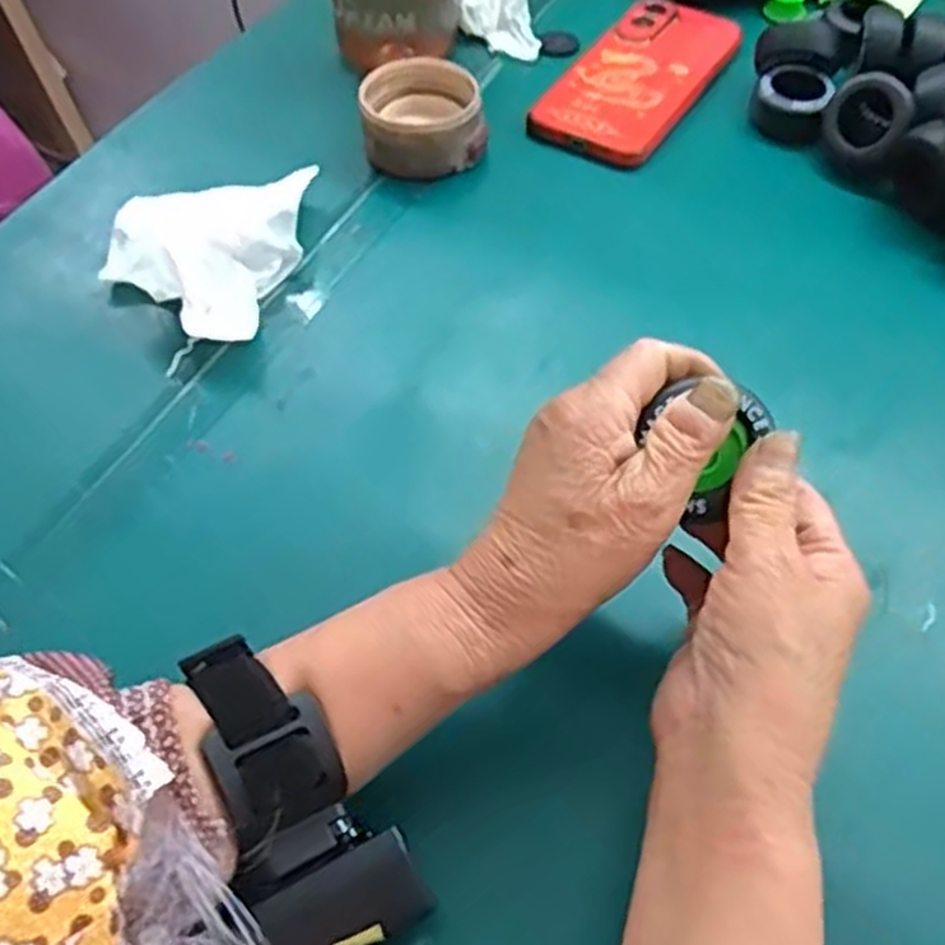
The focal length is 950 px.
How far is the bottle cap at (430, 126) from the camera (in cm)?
54.7
